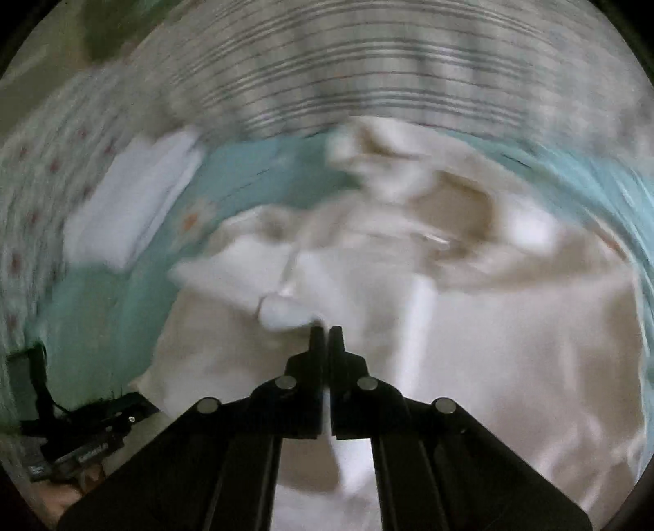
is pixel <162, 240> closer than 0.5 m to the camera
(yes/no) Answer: Yes
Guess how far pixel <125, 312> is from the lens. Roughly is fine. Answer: Approx. 0.27 m
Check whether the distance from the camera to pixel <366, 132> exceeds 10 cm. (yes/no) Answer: Yes
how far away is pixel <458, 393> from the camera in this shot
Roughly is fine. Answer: Approx. 0.15 m
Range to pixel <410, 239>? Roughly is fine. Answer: Approx. 0.19 m
